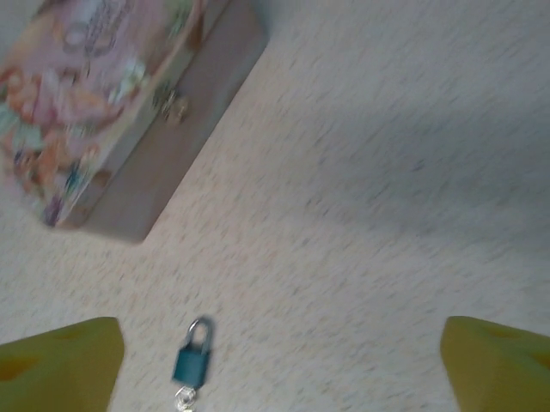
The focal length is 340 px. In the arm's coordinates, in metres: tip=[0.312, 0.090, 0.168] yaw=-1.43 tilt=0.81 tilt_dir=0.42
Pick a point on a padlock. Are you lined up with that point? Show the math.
Padlock: at (193, 356)
Spot straight below the gripper: (344, 323)
Gap right in the image ≈ -0.116 m
Gap up in the image ≈ -0.024 m
Image right, in the arm's axes = (cos(yaw), sin(yaw)) = (cos(-1.43), sin(-1.43)) = (0.140, -0.990)
Image up, in the arm's axes = (-sin(yaw), cos(yaw)) = (0.990, 0.140)
Move = gap right × image right + gap up × image up = -0.116 × (0.140, -0.990) + (-0.024) × (0.990, 0.140) = (-0.040, 0.111) m
New position = tip + move = (0.312, 0.090) + (-0.040, 0.111) = (0.272, 0.201) m
Length of the move = √((-0.040)² + 0.111²) = 0.118 m
Lined up (within 0.02 m)? 0.118 ≥ 0.02, so no
